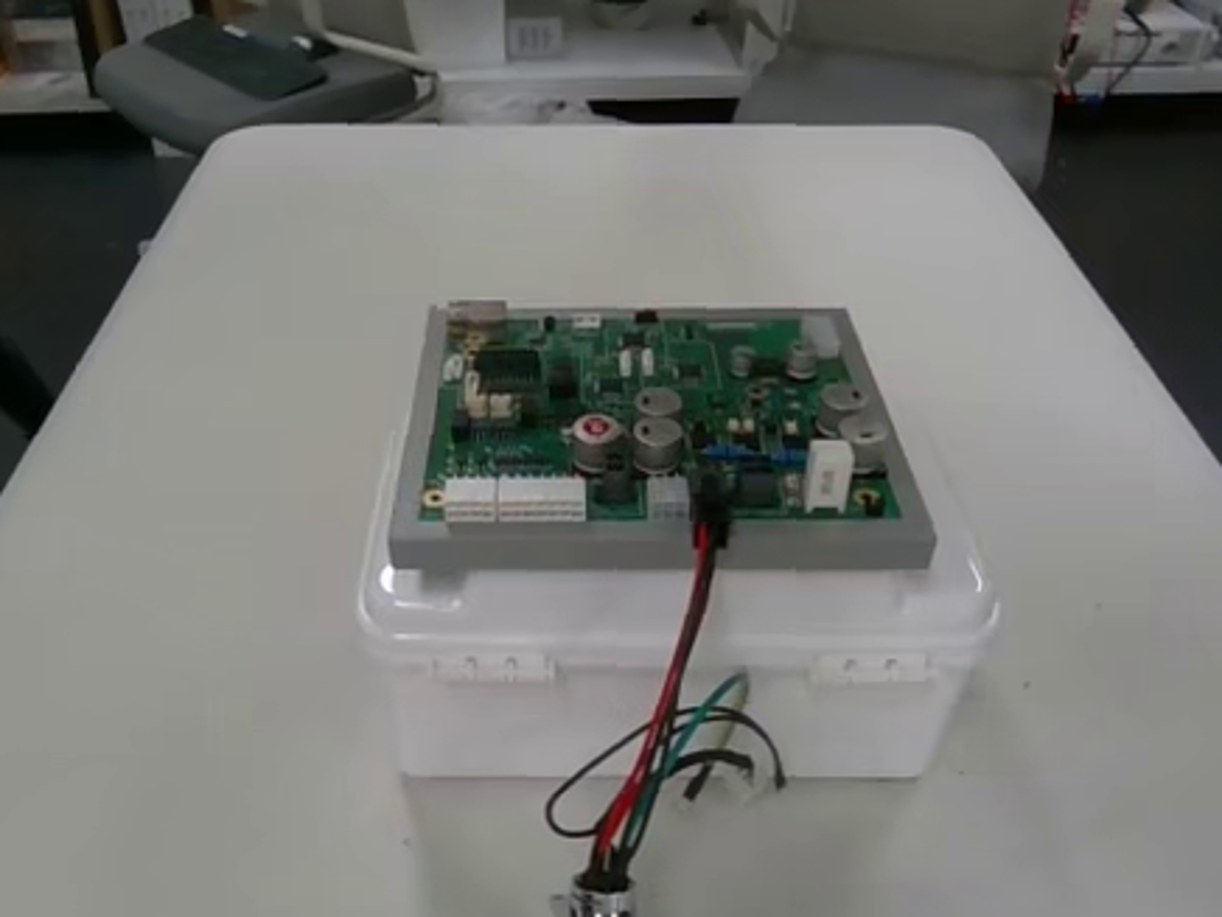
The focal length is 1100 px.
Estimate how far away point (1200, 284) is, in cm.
227.0
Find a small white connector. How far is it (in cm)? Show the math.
Pixel: (514, 497)
Opposite edges: (497, 497), (584, 497)
Size in pixels = 584 - 497 = 87 px
Actual size: about 3.1 cm
Distance = focal length * actual size / size in pixels = 1100 * 3.1 / 87 = 39.2 cm
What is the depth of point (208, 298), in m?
0.842
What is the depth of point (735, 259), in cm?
89.2
